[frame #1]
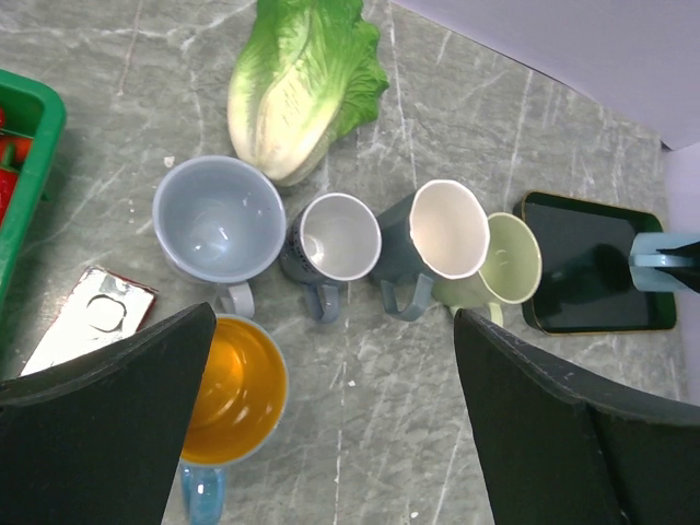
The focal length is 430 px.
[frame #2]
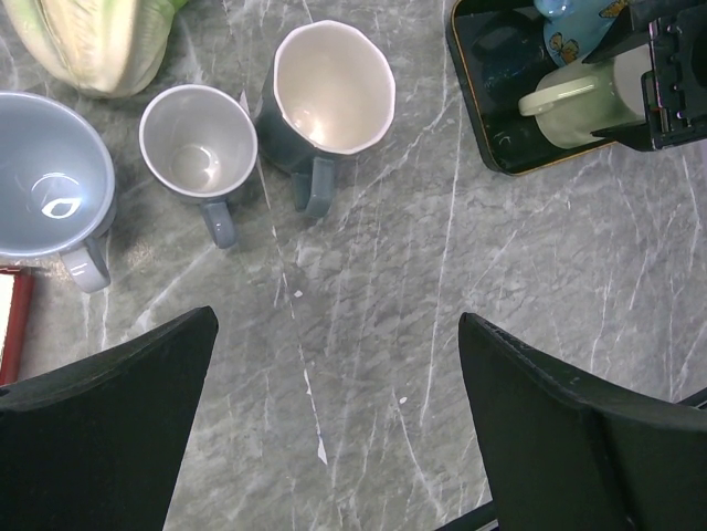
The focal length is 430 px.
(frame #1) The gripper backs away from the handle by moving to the right.
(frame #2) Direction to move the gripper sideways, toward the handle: left.
